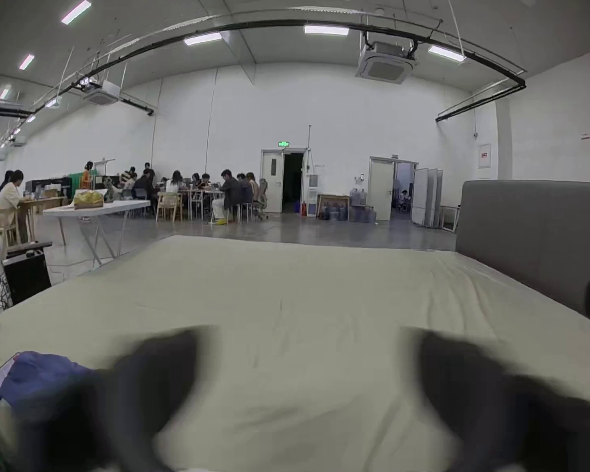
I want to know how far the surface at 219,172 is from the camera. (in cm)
723.7 cm
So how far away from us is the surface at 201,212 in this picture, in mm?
5237 mm
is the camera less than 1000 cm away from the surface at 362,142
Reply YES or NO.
YES
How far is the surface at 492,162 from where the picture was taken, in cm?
547.1 cm
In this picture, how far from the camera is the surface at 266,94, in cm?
665.6 cm
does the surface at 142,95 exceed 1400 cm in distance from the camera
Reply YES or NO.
NO
